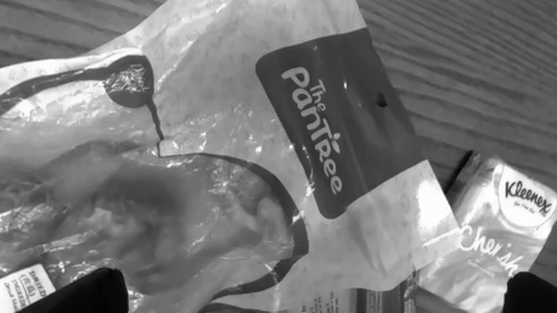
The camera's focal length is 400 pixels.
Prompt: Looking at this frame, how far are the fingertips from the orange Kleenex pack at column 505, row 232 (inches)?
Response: 5.4 inches

